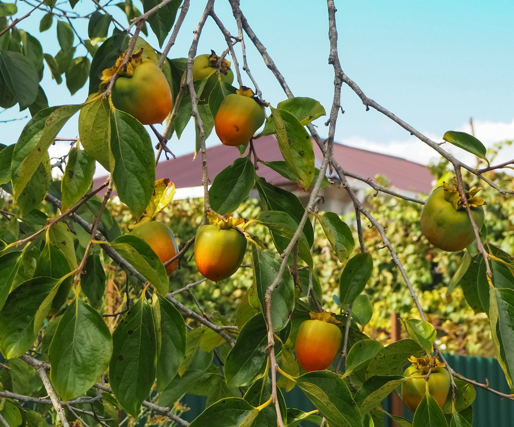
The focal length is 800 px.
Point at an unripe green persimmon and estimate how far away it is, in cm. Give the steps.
Position in the image: (144, 94)
Opposite edges: (131, 76), (162, 121)
Span in the image = sqrt((162 - 131)^2 + (121 - 76)^2) = 55 px
Actual span: about 5.7 cm
Distance = focal length * actual span / span in the image = 800 * 5.7 / 55 = 82.9 cm
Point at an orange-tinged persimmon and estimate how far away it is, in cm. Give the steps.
Position in the image: (159, 241)
Opposite edges: (144, 223), (178, 265)
Span in the image = sqrt((178 - 144)^2 + (265 - 223)^2) = 54 px
Actual span: about 5.9 cm
Distance = focal length * actual span / span in the image = 800 * 5.9 / 54 = 87.4 cm
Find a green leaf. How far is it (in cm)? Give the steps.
Position in the image: (133, 357)
Opposite edges: (128, 412), (143, 296)
Span in the image = sqrt((143 - 128)^2 + (412 - 296)^2) = 117 px
Actual span: about 11.5 cm
Distance = focal length * actual span / span in the image = 800 * 11.5 / 117 = 78.6 cm
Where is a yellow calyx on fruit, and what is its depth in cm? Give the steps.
Position in the image: (126, 66)
Opposite edges: (100, 79), (142, 55)
Span in the image = sqrt((142 - 100)^2 + (79 - 55)^2) = 48 px
Actual span: about 5.1 cm
Distance = focal length * actual span / span in the image = 800 * 5.1 / 48 = 85.0 cm
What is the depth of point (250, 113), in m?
0.90
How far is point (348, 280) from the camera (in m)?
0.99
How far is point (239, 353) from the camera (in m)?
0.80
